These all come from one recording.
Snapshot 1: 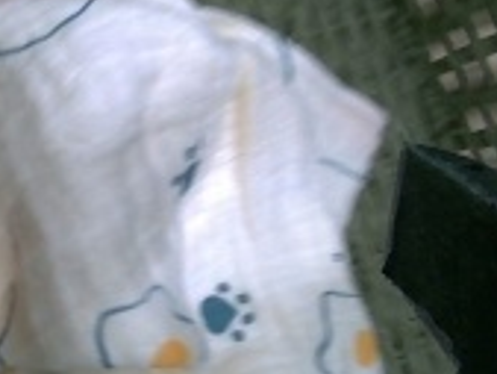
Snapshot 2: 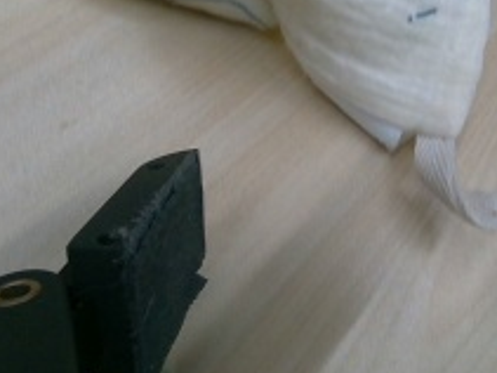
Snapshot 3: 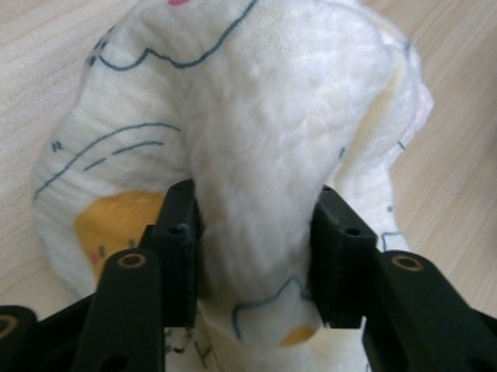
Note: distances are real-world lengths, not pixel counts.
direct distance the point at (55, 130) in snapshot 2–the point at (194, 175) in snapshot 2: 2 inches
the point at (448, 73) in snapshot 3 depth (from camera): 9 inches
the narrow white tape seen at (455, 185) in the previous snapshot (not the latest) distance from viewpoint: 5 inches
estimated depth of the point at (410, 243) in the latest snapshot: 8 inches
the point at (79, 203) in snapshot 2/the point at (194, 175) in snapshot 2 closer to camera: The point at (194, 175) in snapshot 2
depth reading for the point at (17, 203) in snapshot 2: 5 inches
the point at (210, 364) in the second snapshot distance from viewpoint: 5 inches
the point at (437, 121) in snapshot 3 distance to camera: 9 inches
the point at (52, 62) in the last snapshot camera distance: 5 inches
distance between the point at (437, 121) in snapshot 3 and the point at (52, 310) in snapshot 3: 9 inches
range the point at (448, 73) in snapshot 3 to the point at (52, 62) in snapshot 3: 9 inches
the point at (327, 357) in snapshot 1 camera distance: 7 inches
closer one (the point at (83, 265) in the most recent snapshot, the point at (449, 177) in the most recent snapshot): The point at (83, 265) in the most recent snapshot
